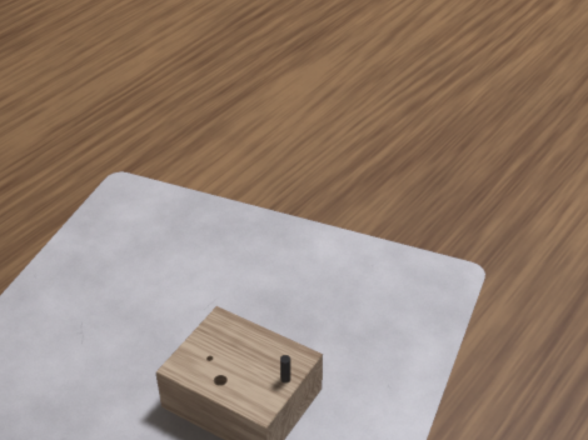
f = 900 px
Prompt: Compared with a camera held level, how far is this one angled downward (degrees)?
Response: 41

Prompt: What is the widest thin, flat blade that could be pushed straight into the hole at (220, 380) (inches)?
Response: 0.3

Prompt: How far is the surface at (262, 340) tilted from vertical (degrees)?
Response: 90

